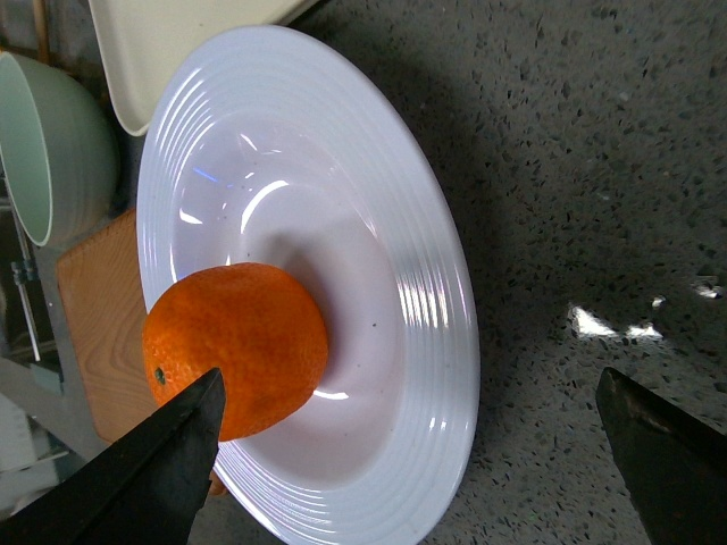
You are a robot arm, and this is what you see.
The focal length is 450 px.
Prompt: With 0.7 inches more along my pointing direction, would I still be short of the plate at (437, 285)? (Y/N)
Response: Y.

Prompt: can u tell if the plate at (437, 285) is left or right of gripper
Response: right

